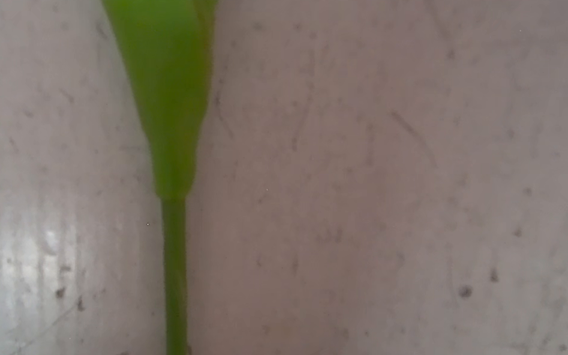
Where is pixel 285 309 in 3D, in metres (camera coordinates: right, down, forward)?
(-0.001, 0.028, 0.093)

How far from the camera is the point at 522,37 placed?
0.084 m

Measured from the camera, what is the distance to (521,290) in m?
0.102

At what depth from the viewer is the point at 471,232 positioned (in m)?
0.095

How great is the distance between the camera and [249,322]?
9.2 cm

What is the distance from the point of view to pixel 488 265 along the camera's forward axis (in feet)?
0.321

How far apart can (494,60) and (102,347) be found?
0.097 meters

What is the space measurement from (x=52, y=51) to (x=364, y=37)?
5.6cm

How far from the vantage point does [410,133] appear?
0.279ft

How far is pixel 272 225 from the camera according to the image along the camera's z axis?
8.5 centimetres

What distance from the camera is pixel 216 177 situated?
0.080 meters

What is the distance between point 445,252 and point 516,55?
3.7 cm

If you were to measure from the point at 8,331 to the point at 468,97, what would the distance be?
0.347ft

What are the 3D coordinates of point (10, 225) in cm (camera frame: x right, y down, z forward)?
(-5.6, 0.9, 7.2)

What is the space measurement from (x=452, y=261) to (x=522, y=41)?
0.041 metres

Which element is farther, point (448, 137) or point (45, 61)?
point (448, 137)

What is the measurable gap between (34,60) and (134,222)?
0.113ft

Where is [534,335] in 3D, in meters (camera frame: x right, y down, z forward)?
(0.054, 0.033, 0.106)

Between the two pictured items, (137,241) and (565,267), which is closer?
(137,241)

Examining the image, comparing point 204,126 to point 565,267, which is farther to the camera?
point 565,267

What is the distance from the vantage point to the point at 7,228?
7.2 cm
